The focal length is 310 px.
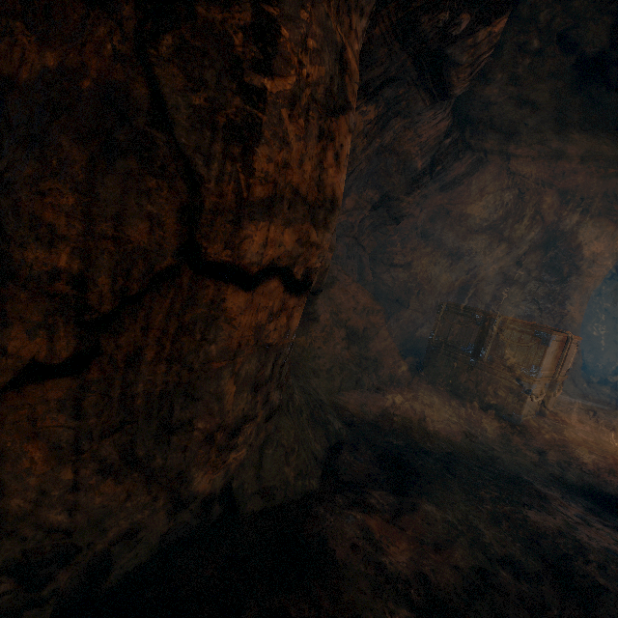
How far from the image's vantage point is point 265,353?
1990 mm

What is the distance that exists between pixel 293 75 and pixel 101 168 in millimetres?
962

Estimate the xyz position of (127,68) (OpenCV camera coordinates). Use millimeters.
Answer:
(-734, -976, 1252)

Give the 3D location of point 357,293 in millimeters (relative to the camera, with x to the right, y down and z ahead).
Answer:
(1002, -327, 6348)

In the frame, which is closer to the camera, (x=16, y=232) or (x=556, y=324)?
(x=16, y=232)

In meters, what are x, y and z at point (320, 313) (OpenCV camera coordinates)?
(0.18, 0.07, 5.00)

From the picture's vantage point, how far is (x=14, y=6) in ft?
4.31

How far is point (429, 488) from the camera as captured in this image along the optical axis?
9.73 feet

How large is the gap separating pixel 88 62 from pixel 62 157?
400mm

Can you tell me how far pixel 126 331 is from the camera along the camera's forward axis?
1.40 m

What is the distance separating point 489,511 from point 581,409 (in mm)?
6899

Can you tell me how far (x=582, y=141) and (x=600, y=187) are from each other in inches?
100

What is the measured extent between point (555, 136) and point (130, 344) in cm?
745

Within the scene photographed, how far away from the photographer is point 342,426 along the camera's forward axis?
3633 mm

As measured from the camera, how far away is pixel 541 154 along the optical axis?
6469mm

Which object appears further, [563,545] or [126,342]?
[563,545]

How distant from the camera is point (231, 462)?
77.6 inches

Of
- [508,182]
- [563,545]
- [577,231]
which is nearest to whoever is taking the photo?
[563,545]

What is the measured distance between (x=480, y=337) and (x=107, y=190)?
21.6ft

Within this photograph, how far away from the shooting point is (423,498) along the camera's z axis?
108 inches

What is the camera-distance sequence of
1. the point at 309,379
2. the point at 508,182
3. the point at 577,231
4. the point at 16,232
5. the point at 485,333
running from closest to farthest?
1. the point at 16,232
2. the point at 309,379
3. the point at 485,333
4. the point at 508,182
5. the point at 577,231

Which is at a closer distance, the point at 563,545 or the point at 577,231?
the point at 563,545

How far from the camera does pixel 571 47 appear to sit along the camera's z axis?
379cm
